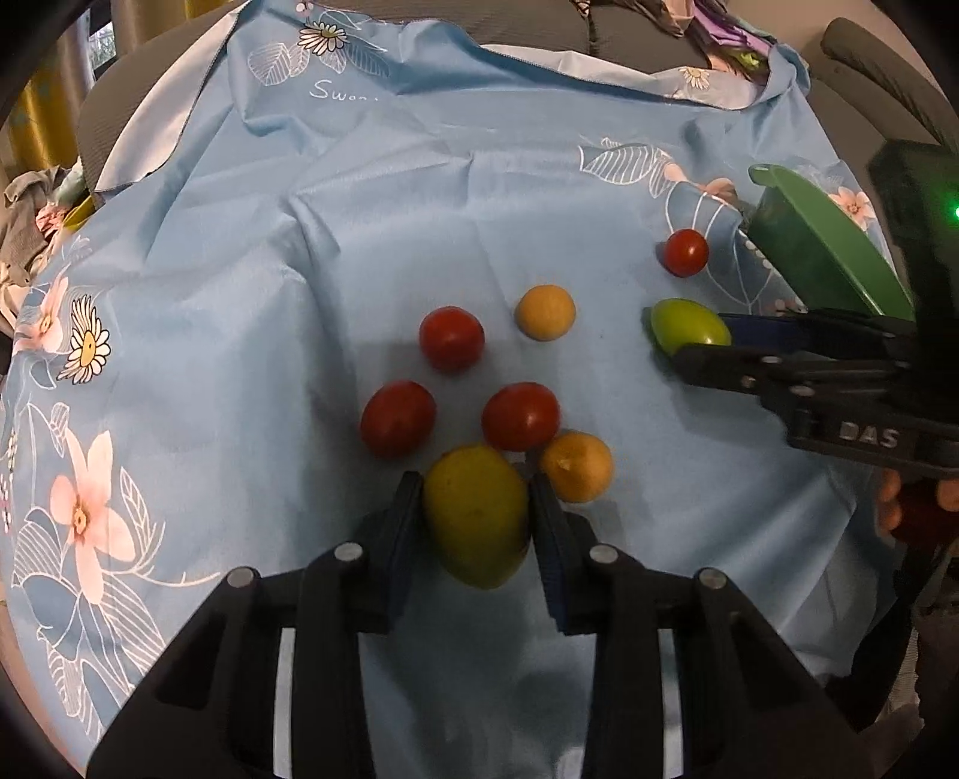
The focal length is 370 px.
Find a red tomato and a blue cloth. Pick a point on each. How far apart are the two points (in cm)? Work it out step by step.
Red tomato: pixel (521, 417), depth: about 12.7 cm
Blue cloth: pixel (208, 344), depth: about 13.5 cm
Difference across the image: about 14.3 cm
Depth difference = 13.5 - 12.7 = 0.8 cm
Straight-line distance = sqrt(difference across the image^2 + depth difference^2) = sqrt(14.3^2 + 0.8^2) = 14.3 cm
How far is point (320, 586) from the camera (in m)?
0.063
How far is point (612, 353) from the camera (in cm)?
16.8
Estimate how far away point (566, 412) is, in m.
0.151
